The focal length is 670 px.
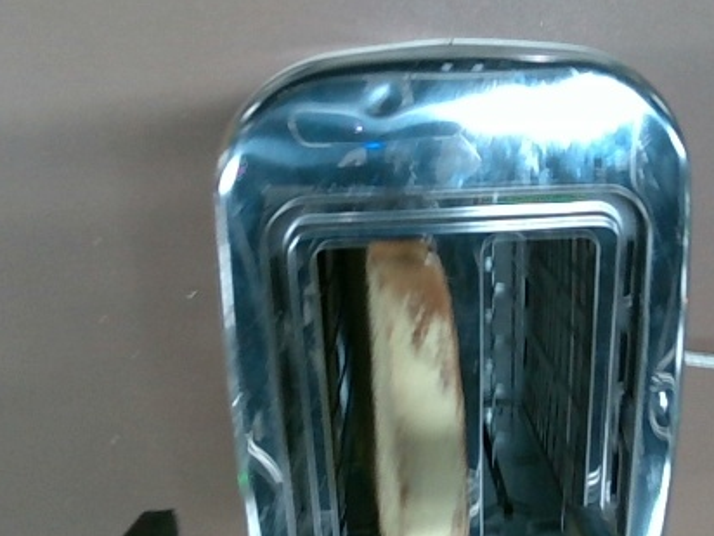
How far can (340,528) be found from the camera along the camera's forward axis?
246 mm

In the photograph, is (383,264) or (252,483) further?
(252,483)

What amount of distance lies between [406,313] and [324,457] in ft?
0.24

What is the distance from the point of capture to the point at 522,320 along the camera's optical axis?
31.2 cm

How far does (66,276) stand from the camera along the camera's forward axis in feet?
1.31

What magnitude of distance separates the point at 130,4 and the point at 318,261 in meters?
0.22

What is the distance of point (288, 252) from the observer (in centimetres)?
20.8

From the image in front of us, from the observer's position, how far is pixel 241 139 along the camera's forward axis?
0.20 m

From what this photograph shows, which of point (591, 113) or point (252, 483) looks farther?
point (252, 483)

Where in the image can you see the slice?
(418, 413)

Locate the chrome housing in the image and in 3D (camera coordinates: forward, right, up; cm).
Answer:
(453, 167), at (19.4, 2.8, 2.9)

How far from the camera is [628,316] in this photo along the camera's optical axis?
21.1 centimetres

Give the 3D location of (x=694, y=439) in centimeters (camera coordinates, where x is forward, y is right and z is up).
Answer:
(41.3, 21.8, -11.1)

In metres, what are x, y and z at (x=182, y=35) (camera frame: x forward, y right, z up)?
(0.360, -0.090, 0.121)

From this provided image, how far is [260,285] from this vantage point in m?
0.21

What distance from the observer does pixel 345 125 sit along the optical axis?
19.4 centimetres

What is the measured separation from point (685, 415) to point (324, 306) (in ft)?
0.99

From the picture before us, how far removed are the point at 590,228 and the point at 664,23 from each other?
0.21 metres

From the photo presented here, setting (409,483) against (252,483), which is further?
(252,483)
